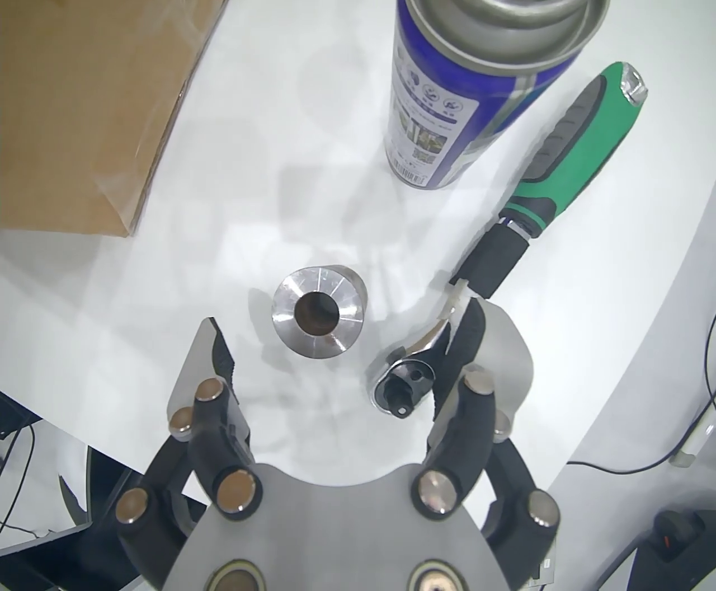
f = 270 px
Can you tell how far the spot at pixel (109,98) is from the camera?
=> Its depth is about 4.4 inches.
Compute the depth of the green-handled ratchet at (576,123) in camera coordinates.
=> About 4.2 inches from the camera.
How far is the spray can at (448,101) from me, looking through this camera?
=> Depth: 2.4 inches.
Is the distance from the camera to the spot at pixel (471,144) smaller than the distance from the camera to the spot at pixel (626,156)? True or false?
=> true
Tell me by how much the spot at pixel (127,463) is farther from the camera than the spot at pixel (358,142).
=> Looks like 2.2 inches.
